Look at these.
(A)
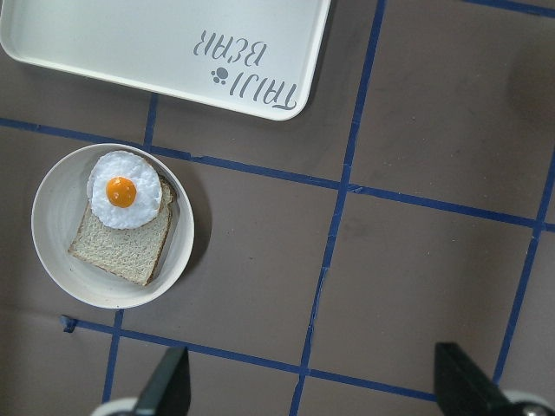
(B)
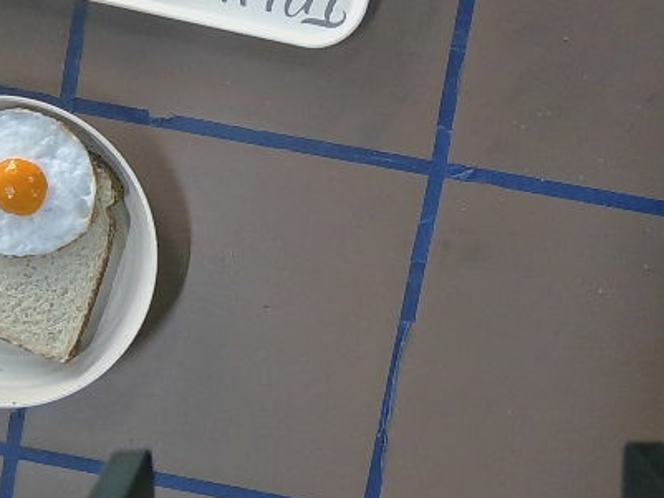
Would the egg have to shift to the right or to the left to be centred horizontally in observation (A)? right
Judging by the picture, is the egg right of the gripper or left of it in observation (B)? left
